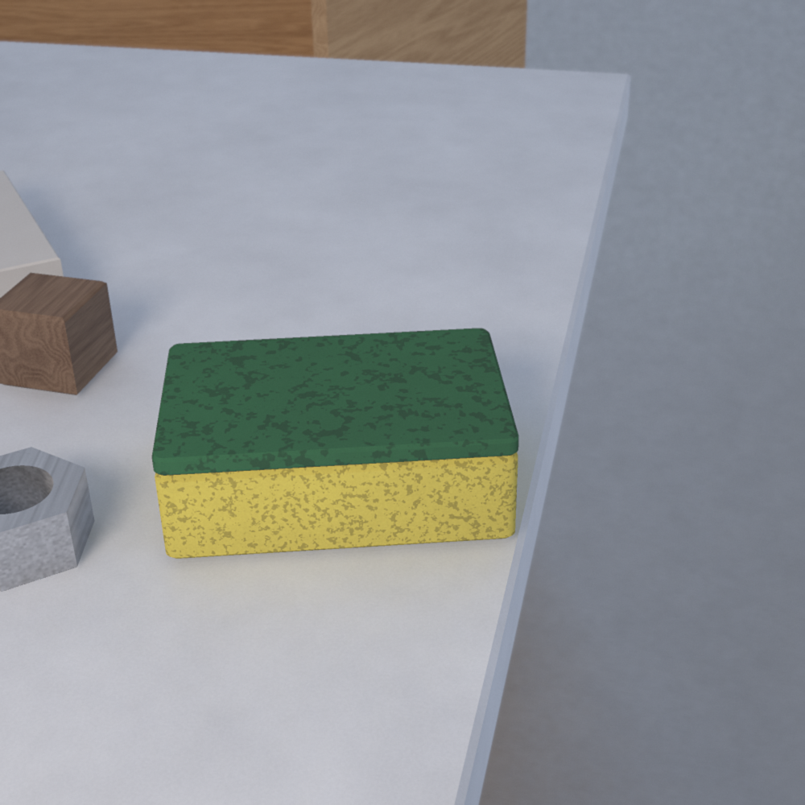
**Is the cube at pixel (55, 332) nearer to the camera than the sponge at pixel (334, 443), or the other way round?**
The sponge.

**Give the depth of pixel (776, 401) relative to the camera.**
2.128 m.

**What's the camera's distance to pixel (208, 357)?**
0.400 m.

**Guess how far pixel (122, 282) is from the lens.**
0.529 m.

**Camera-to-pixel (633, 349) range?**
2.285 m.

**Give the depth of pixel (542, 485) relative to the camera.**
0.424 m.

